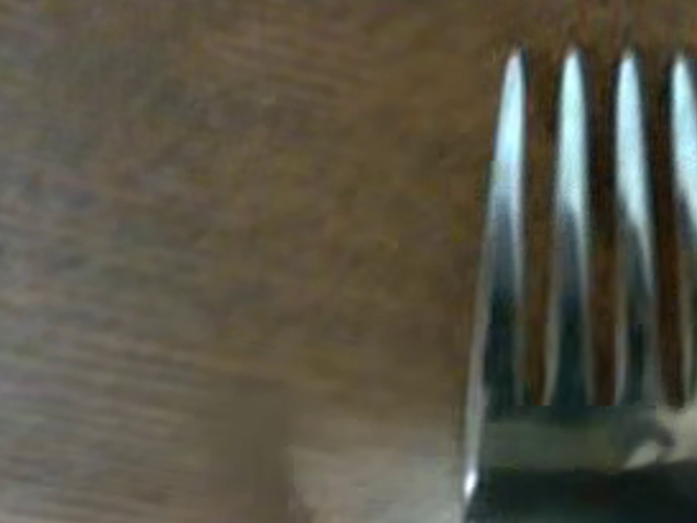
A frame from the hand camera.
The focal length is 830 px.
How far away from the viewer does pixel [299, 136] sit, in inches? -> about 3.5 in
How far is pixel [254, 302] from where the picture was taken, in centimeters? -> about 9.3 cm
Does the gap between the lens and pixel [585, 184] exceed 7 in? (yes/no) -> no
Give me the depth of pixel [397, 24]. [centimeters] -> about 8.5 cm
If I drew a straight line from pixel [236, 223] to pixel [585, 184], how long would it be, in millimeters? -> about 37 mm
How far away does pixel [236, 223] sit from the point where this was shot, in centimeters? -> about 9.2 cm
